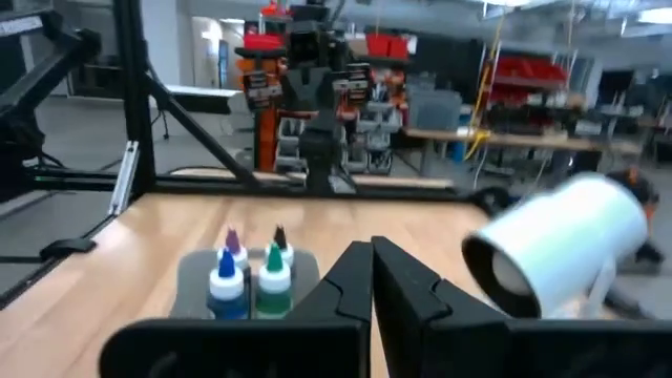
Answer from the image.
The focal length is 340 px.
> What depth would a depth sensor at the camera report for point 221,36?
Roughly 415.7 cm from the viewpoint.
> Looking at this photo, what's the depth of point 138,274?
About 43.5 cm.
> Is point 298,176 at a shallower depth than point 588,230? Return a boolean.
False
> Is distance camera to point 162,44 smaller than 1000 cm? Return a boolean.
True
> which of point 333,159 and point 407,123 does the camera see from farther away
That's point 407,123.
